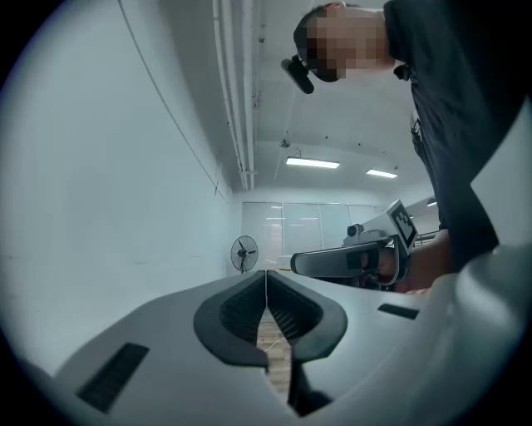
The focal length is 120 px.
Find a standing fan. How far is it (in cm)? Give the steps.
Pixel: (244, 253)
Edge pixels: (230, 254), (258, 254)
Span in the image = 258 − 230 = 28 px
Actual span ≈ 62.7 cm
Depth = focal length × actual span / span in the image = 120 × 62.7 / 28 = 268.7 cm
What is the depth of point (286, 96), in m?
1.865
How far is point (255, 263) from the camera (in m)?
2.709
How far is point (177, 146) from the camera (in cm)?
86.7
